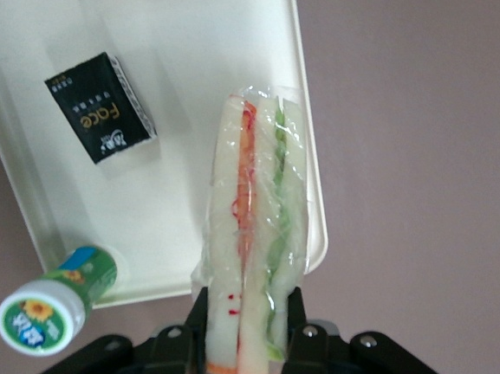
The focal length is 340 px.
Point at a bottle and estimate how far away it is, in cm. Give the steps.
Position in the image: (52, 301)
Opposite edges: (42, 276), (80, 330)
Apparent size = √((80 - 42)² + (330 - 276)²) = 66 px
Actual size ≈ 5.0 cm
Distance from the camera = focal length × actual size / apparent size = 340 × 5.0 / 66 = 25.8 cm
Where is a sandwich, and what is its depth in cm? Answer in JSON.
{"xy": [253, 239], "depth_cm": 14.4}
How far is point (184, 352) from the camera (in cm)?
9.9
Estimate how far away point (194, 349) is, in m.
0.112
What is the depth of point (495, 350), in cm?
36.5
